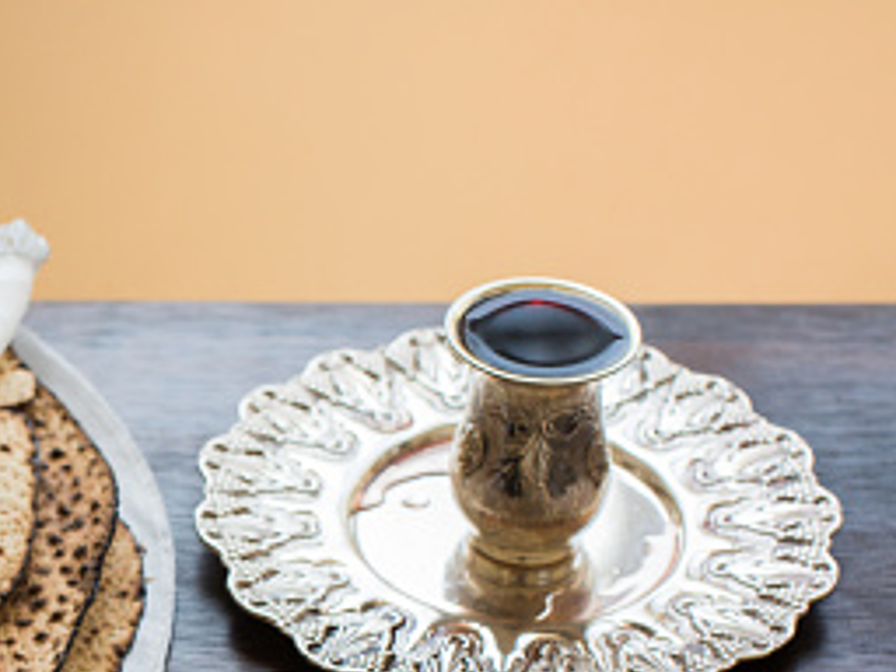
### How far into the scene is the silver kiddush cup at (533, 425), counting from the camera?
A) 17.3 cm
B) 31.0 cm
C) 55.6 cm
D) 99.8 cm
D) 99.8 cm

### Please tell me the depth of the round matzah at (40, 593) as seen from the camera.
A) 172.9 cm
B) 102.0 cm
B) 102.0 cm

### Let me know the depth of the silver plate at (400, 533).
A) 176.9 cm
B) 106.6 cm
B) 106.6 cm

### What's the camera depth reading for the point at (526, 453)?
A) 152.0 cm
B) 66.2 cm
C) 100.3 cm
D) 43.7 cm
C) 100.3 cm

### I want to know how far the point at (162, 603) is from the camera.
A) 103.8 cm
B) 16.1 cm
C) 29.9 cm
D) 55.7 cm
A) 103.8 cm

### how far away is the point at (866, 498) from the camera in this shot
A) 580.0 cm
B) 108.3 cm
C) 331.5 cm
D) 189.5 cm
B) 108.3 cm

